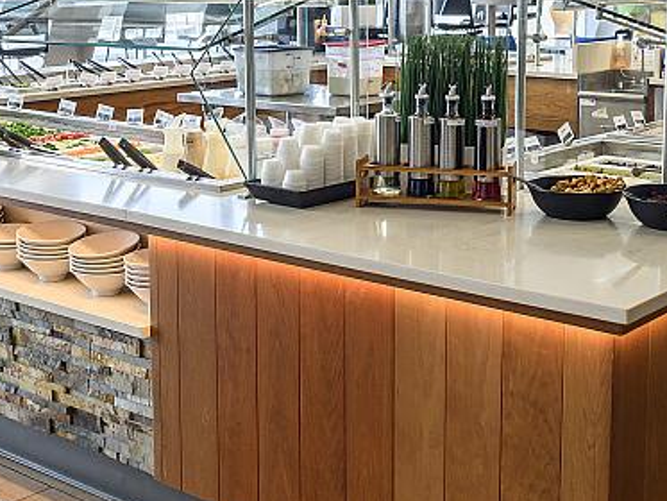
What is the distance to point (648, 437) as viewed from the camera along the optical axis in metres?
2.53

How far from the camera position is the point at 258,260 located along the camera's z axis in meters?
2.88

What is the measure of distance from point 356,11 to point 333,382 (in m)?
1.01

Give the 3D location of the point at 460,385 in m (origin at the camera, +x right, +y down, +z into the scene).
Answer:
(0.27, 0.28, 2.60)

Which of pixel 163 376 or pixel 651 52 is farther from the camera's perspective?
pixel 651 52

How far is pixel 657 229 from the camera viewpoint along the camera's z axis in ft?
9.67

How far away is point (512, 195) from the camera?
3.05m

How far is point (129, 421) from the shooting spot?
11.0 feet

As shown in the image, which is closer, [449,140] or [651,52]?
[449,140]

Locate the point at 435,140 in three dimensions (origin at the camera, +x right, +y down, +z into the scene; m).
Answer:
(0.26, -0.28, 3.07)

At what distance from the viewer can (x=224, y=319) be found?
3002mm

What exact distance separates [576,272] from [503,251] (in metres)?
0.22

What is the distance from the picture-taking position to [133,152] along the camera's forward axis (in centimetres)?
369

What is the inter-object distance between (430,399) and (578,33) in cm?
676

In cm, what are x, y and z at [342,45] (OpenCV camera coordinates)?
(3, -74, 431)

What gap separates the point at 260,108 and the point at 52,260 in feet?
2.49

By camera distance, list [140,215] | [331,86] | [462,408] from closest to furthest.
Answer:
[462,408], [140,215], [331,86]

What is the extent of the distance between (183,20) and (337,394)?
1.26m

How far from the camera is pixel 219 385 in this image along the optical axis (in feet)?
10.0

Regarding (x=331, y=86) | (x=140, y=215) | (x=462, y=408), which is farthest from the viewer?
(x=331, y=86)

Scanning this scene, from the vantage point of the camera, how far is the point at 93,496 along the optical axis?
11.6 feet

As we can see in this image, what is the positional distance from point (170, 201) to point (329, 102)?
115cm

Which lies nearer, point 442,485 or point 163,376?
point 442,485
